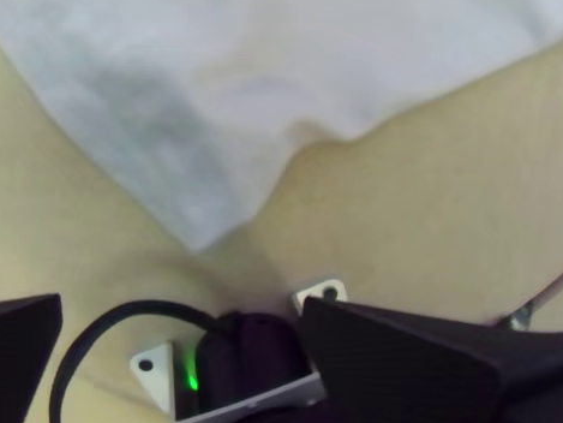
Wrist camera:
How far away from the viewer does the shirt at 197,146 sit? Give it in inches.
6.5

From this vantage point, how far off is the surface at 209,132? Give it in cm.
16.3

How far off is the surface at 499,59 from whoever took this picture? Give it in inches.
7.4

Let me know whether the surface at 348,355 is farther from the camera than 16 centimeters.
no

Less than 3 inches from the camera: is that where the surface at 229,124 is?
no

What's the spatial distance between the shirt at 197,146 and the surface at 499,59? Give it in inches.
6.5

